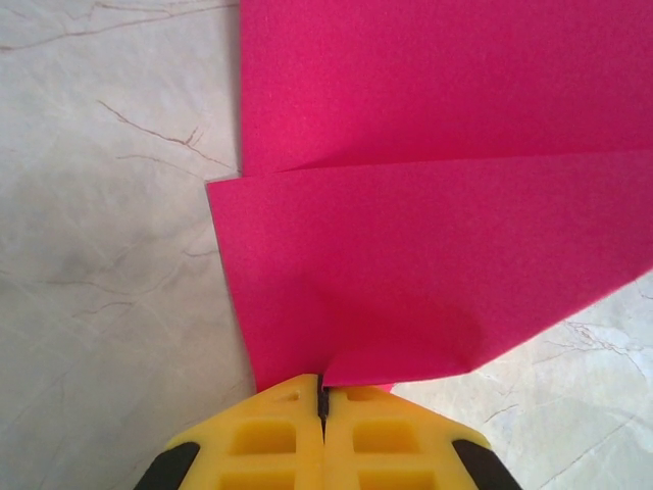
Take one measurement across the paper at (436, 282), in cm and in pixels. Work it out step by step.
Physical size ≈ 5.2 cm
Opposite edges: (430, 162), (441, 376)
Size in the image = √((441 − 430)² + (376 − 162)²) = 214 px
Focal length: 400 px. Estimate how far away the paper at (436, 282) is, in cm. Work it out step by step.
Distance = focal length × physical size / size in the image = 400 × 5.2 / 214 = 9.7 cm
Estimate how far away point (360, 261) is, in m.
0.096
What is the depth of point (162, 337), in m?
0.078
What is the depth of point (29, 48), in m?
0.066
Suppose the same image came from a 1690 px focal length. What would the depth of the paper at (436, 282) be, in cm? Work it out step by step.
Distance = focal length × physical size / size in the image = 1690 × 5.2 / 214 = 41.1 cm
